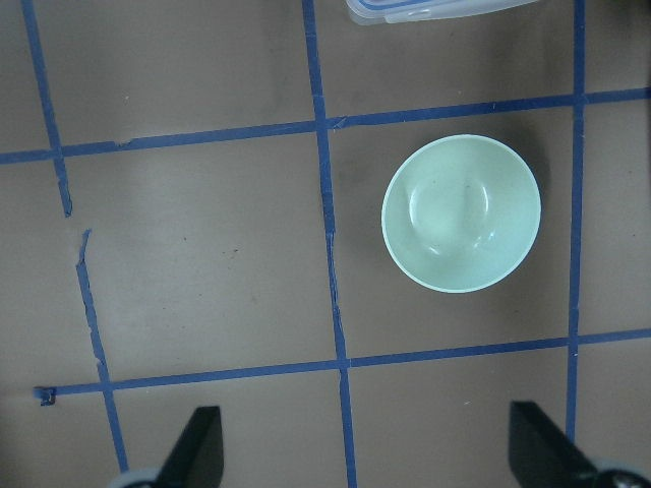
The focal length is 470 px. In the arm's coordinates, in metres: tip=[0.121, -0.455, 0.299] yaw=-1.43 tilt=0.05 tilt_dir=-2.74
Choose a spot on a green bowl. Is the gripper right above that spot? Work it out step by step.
Green bowl: pixel (462, 203)
Going straight down, the gripper lands at: (336, 254)
Error right in the image ≈ 0.121 m
Error up in the image ≈ 0.048 m
Image right, in the arm's axes = (cos(yaw), sin(yaw)) = (cos(-1.43), sin(-1.43)) = (0.140, -0.990)
Image up, in the arm's axes = (-sin(yaw), cos(yaw)) = (0.990, 0.140)
Move = error right · image right + error up · image up = 0.121 · (0.140, -0.990) + 0.048 · (0.990, 0.140) = (0.064, -0.113) m
Goal = tip + move = (0.121, -0.455) + (0.064, -0.113) = (0.185, -0.568) m
Length of the move = √(0.064² + (-0.113)²) = 0.130 m
Lined up (within 0.02 m)? 0.130 ≥ 0.02, so no
